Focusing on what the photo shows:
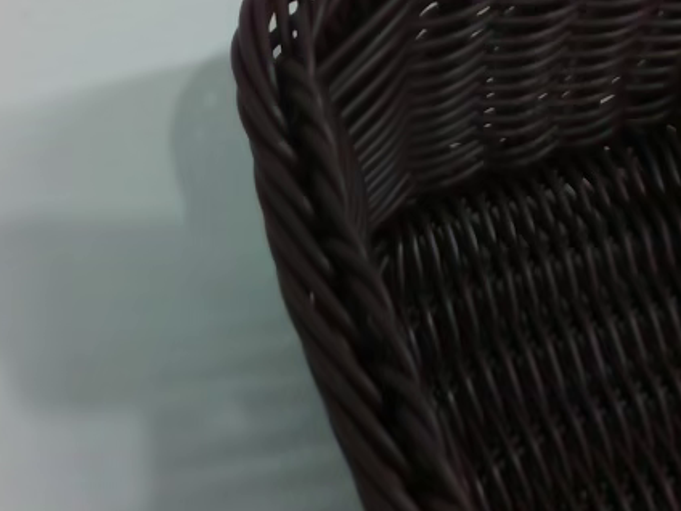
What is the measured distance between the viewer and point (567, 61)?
1.027 feet

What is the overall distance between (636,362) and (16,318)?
201mm

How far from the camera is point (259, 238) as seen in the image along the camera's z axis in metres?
0.33

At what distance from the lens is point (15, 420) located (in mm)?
297

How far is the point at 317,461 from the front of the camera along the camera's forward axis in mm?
306

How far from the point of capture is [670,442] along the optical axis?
1.048ft

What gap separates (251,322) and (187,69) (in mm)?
94

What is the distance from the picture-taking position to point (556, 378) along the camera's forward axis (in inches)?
12.68

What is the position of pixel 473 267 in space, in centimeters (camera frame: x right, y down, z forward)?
(4.4, 0.4, 33.3)

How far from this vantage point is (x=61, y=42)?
0.34 metres

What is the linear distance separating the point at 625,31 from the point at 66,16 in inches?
7.35

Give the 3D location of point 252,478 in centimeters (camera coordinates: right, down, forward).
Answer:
(-2.7, 6.9, 30.0)

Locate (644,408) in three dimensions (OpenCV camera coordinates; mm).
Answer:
(97, 49, 322)

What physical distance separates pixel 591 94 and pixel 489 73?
0.05m

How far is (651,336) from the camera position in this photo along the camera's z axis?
33.2 cm

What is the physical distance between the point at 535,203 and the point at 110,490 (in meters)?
0.17

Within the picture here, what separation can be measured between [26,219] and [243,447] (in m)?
0.10

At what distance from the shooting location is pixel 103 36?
0.34m
